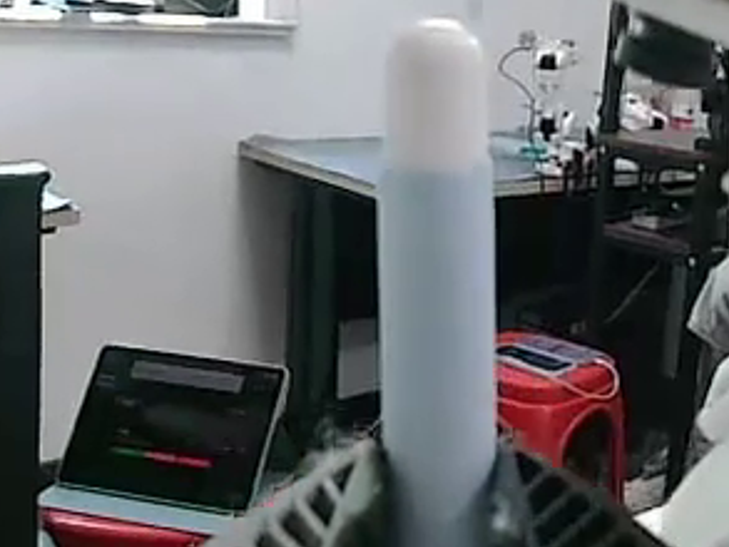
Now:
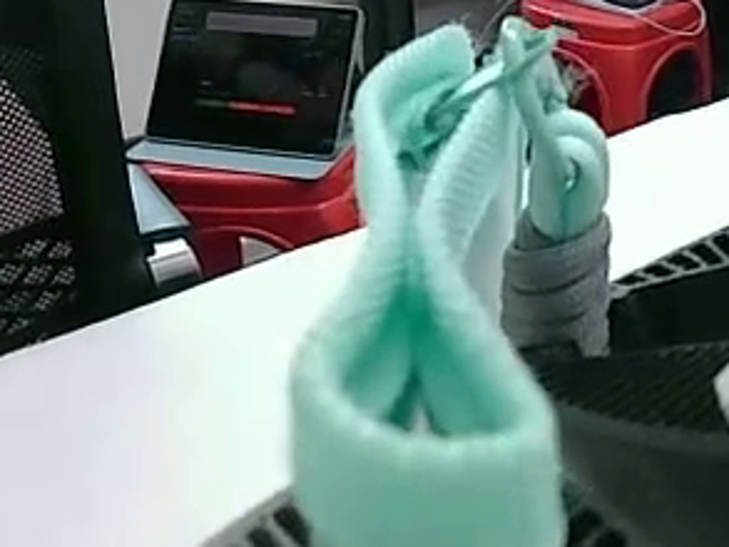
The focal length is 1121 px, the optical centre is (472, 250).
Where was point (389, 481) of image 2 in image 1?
out of view
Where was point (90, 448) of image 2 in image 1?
out of view
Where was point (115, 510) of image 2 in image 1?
out of view
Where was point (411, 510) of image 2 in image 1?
out of view
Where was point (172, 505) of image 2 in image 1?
out of view
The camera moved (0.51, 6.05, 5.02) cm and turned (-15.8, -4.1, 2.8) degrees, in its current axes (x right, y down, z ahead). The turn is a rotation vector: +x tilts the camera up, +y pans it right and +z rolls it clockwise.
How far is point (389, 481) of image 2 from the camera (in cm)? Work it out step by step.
Match in image 1: out of view, so can't triangulate
Depth ≈ 8.5 cm
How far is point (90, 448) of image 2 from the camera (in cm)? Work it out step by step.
Match in image 1: out of view, so can't triangulate
Depth ≈ 36.5 cm
